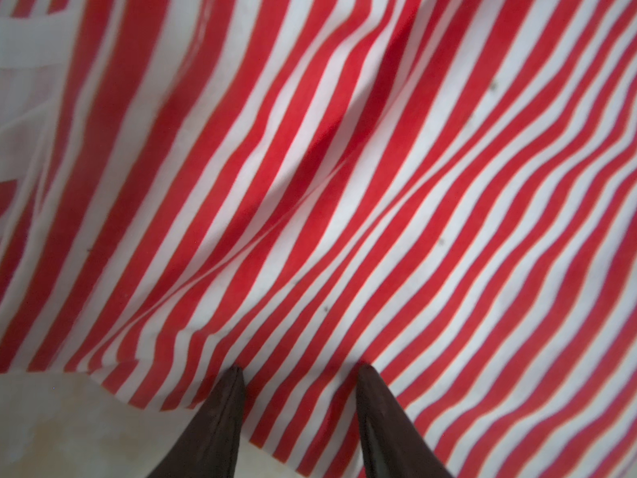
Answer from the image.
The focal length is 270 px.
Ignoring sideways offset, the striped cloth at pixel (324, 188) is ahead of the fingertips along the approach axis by 1.3 centimeters.
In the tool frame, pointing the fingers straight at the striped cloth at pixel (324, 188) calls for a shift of 0.9 centimeters right and 6.3 centimeters up.
